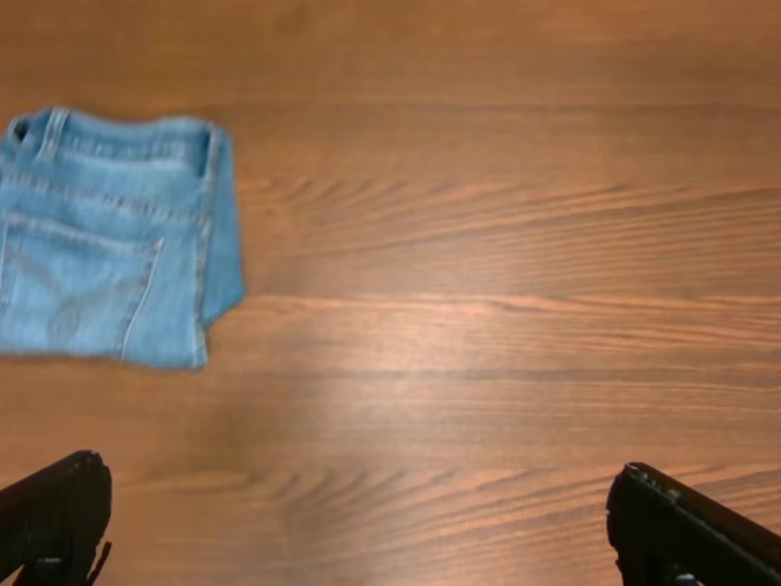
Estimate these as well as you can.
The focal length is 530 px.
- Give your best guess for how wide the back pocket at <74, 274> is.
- 4.7 inches
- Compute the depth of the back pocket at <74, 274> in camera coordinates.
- 18.2 inches
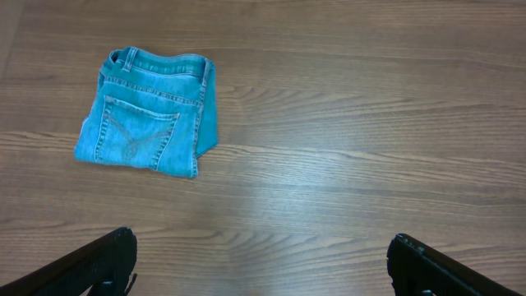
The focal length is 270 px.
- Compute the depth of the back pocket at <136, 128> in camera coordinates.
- 18.9 inches
